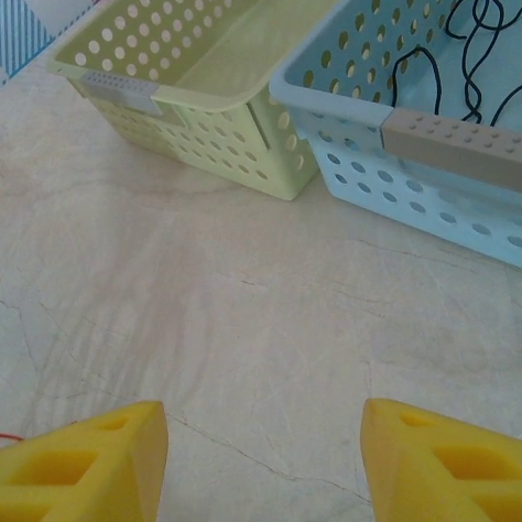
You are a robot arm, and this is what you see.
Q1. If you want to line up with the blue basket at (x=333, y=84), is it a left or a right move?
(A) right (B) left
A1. A

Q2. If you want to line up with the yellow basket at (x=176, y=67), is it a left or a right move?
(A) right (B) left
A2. B

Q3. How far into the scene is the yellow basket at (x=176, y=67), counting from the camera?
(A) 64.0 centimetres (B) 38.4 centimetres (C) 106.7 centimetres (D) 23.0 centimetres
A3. B

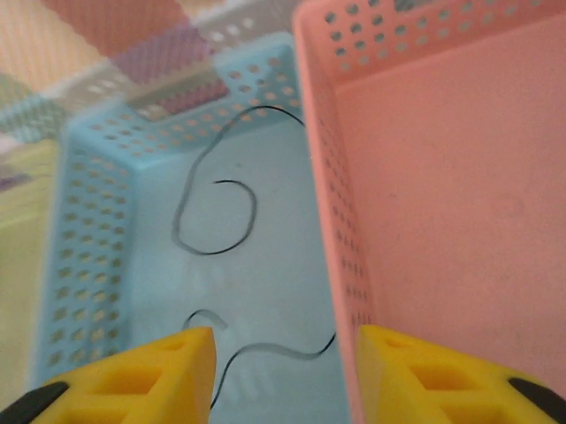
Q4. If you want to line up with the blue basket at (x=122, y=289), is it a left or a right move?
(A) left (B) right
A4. A

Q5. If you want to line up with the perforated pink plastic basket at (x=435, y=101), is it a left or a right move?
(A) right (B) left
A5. A

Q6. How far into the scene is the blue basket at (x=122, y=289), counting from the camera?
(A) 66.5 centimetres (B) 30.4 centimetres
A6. B

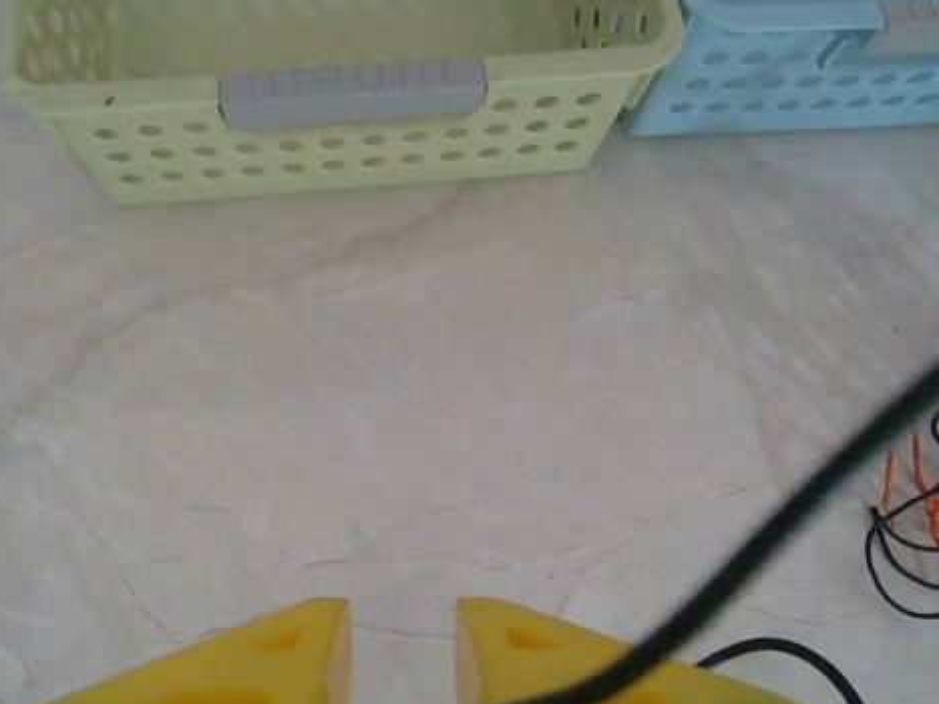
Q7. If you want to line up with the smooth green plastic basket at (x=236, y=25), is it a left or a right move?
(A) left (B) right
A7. A

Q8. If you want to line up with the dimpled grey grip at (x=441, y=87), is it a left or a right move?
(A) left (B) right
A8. B

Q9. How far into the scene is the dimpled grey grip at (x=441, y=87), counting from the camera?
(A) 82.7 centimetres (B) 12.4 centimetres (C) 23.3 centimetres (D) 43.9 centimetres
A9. C

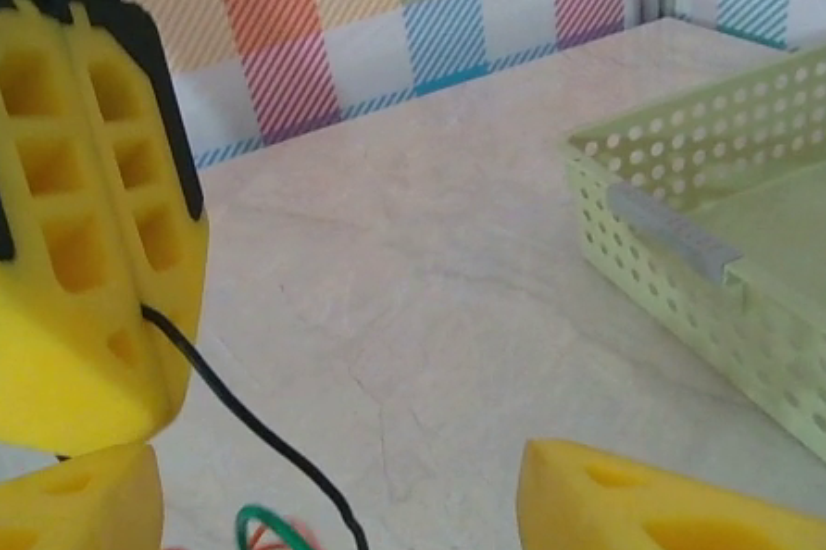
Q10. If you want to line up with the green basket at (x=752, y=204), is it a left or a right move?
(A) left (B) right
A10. B

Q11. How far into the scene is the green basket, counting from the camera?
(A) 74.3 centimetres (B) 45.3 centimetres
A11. B

